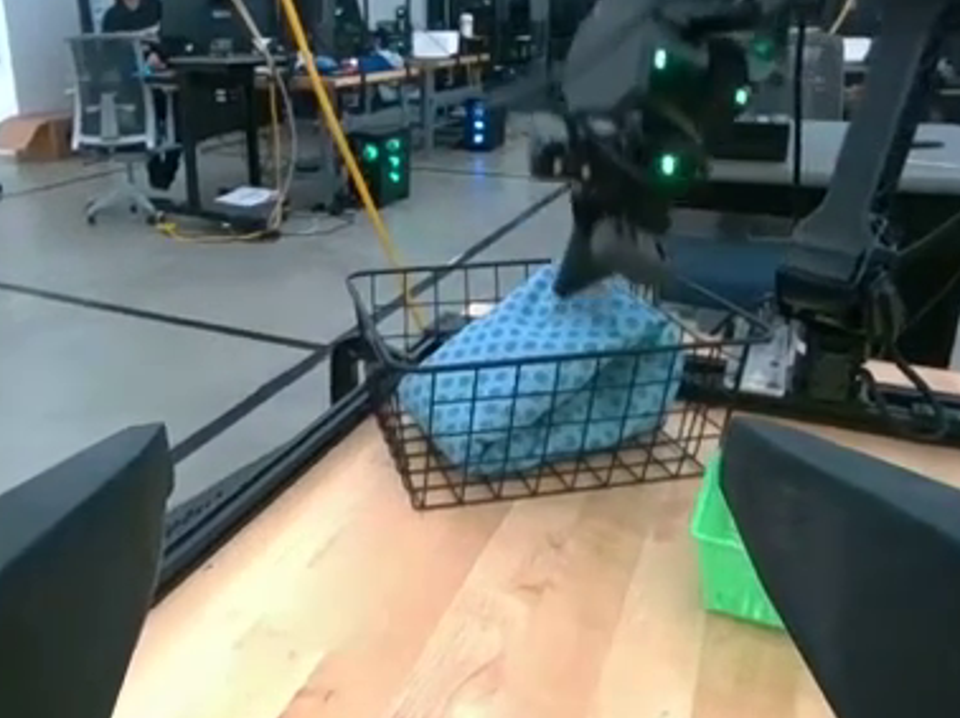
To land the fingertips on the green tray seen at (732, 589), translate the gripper 198 mm to the right, 265 mm down and 296 mm forward.
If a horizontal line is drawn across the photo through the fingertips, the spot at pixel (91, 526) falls below it.
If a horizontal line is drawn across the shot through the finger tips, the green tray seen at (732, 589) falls below it.
